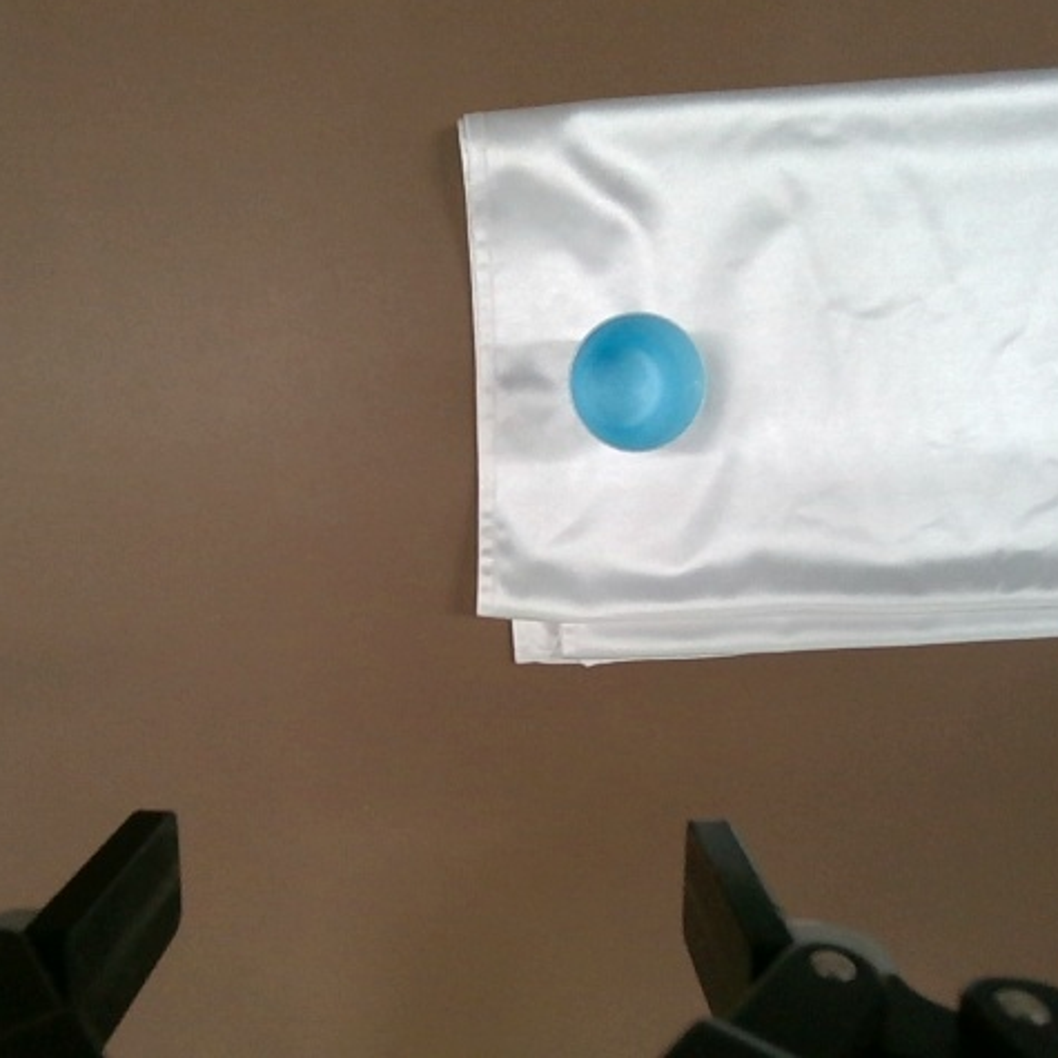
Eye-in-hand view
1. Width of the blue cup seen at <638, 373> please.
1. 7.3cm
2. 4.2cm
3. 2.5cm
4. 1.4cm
1
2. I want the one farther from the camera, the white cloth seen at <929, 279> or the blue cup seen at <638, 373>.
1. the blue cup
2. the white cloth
2
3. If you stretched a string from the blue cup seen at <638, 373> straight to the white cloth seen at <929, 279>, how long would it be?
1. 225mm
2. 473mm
1
